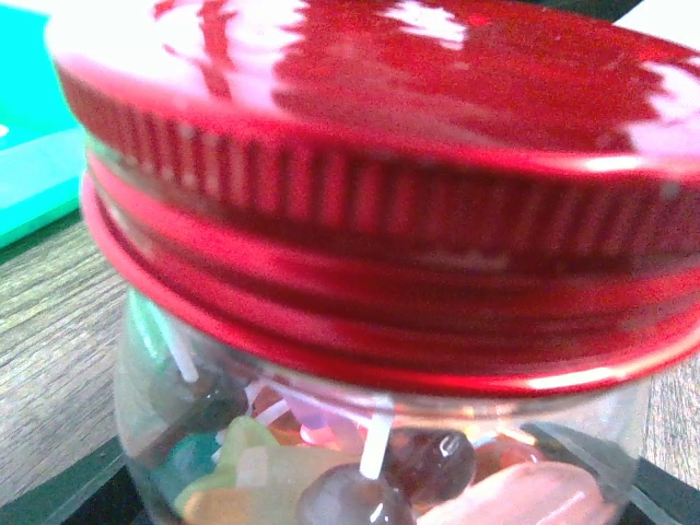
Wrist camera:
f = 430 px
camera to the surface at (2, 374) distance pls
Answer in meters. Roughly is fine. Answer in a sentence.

The camera sees the surface at (2, 374) at a depth of 0.15 meters.

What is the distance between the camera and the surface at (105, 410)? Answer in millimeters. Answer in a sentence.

The surface at (105, 410) appears at a camera distance of 145 millimeters.

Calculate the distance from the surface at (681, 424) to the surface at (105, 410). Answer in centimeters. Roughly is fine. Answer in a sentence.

The real-world distance between the surface at (681, 424) and the surface at (105, 410) is approximately 22 centimeters.

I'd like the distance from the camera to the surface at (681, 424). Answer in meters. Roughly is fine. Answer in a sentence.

The surface at (681, 424) is at a depth of 0.17 meters.

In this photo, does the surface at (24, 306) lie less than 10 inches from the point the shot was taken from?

Yes

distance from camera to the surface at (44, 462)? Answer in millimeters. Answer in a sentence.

The distance from the camera to the surface at (44, 462) is 130 millimeters.

